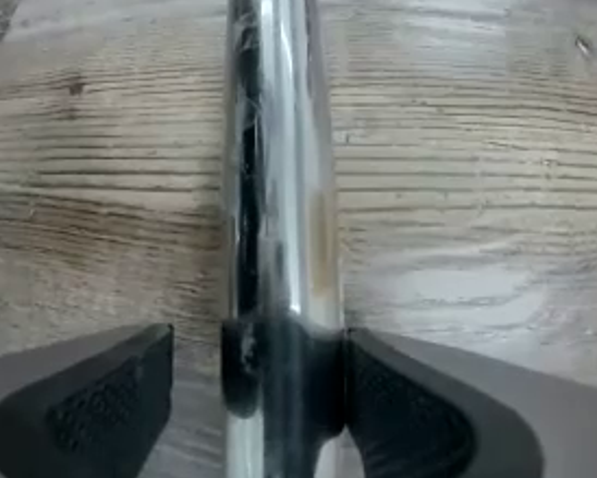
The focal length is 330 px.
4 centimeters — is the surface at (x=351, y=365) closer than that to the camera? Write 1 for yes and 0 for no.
0
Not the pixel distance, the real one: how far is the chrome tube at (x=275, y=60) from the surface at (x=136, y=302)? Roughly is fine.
10 centimeters
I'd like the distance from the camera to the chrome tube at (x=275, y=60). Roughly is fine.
10 centimeters
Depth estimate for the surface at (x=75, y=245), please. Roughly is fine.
11 centimeters
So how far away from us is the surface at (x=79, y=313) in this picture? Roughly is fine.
11 centimeters
